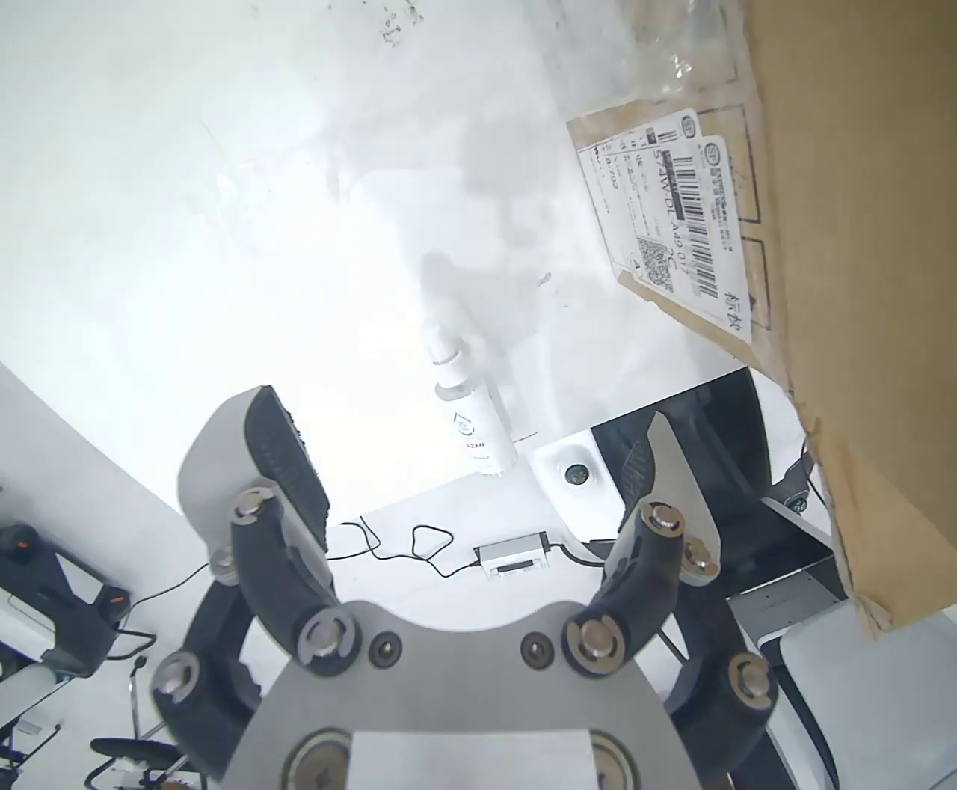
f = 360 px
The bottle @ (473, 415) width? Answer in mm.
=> 37 millimeters
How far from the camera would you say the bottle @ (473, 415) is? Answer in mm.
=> 274 millimeters
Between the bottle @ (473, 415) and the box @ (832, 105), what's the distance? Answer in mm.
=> 233 millimeters
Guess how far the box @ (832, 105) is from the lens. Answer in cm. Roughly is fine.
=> 6 centimeters
